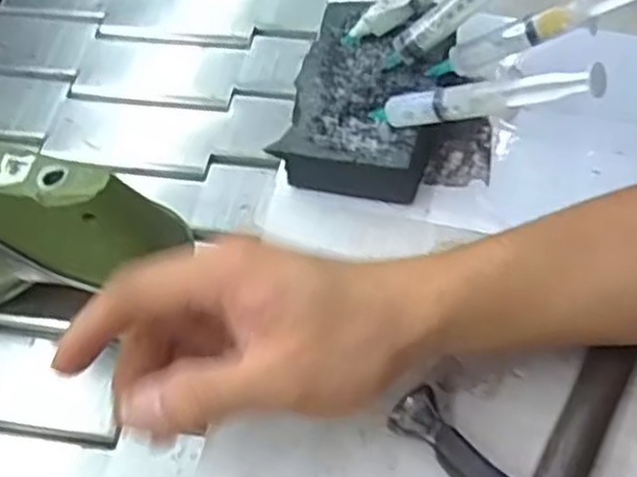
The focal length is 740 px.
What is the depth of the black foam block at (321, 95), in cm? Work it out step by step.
Opposite edges: (368, 2), (290, 185)
Actual size: about 11.9 cm
Apparent size = sqrt((368 - 290)^2 + (185 - 2)^2) = 199 px
Depth = focal length * actual size / apparent size = 740 * 11.9 / 199 = 44.3 cm
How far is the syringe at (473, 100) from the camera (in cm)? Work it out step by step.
Opposite edges: (370, 116), (606, 79)
Actual size: about 12.1 cm
Apparent size = sqrt((606 - 370)^2 + (116 - 79)^2) = 239 px
Depth = focal length * actual size / apparent size = 740 * 12.1 / 239 = 37.5 cm
